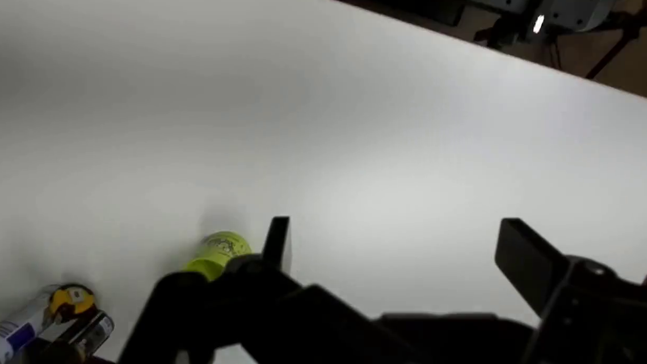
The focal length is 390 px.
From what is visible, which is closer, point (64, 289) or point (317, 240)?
point (317, 240)

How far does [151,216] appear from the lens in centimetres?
68.3

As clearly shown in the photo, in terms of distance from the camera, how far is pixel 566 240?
60.5cm

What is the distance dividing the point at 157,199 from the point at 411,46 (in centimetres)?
48.2

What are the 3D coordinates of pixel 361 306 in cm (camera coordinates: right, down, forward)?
(6.9, 22.6, 69.4)

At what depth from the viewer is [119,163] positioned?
65.5 centimetres

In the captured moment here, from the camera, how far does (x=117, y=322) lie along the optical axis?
78.0 centimetres

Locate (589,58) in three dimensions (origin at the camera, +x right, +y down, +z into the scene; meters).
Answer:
(0.857, -0.400, 1.247)

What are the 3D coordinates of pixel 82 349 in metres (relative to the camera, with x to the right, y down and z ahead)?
(-0.430, 0.298, 0.687)

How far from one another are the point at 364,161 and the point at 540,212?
11.13 inches

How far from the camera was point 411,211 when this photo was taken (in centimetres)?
62.0

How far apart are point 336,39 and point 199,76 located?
21.5 cm

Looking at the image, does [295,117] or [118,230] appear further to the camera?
[118,230]

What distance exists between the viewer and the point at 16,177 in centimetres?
68.9

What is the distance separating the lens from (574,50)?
124.7 cm

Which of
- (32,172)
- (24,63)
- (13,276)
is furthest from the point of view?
(13,276)

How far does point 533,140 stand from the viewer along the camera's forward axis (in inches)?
22.09

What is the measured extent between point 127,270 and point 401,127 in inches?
22.44

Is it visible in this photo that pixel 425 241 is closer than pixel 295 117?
No

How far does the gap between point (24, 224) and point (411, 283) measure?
71.8 cm

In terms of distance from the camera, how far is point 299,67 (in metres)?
0.566

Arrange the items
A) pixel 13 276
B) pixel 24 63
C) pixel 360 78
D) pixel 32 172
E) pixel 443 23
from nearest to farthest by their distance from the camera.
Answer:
pixel 360 78
pixel 24 63
pixel 32 172
pixel 13 276
pixel 443 23

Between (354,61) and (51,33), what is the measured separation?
18.29 inches
